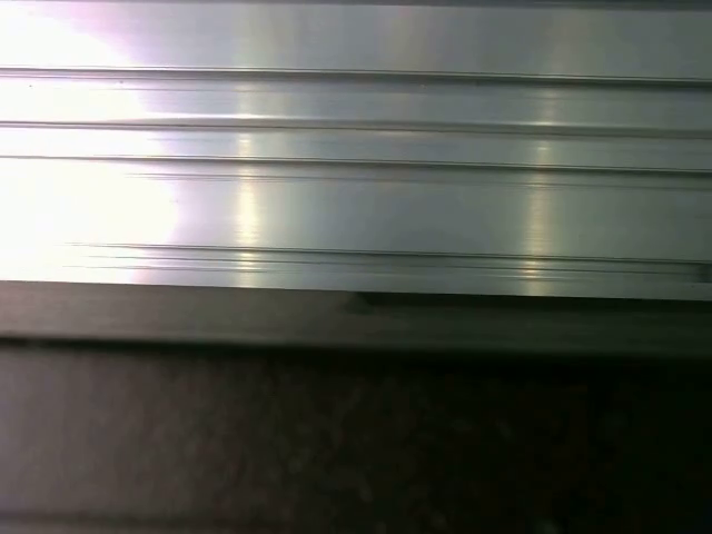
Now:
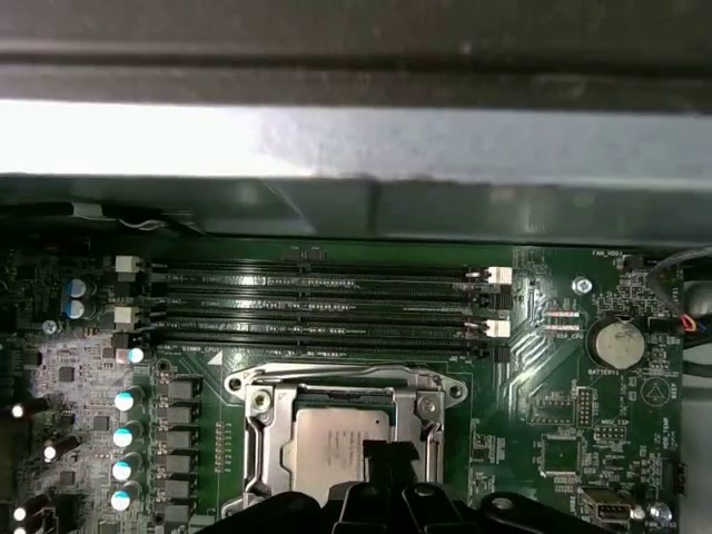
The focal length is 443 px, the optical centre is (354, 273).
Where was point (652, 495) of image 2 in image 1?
out of view
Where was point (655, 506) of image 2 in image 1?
out of view
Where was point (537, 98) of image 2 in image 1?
moved
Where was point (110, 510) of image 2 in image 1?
out of view
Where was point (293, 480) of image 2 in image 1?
out of view
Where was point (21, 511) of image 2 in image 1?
out of view
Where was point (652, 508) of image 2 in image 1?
out of view
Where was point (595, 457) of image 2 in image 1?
out of view
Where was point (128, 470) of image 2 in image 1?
out of view
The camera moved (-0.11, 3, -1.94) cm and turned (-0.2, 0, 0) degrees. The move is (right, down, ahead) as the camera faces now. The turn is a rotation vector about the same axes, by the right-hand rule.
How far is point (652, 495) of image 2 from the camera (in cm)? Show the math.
Same point in image 1: out of view, so can't triangulate
Estimated depth: about 18.5 cm
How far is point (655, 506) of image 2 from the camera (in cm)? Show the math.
Same point in image 1: out of view, so can't triangulate
Estimated depth: about 18.4 cm
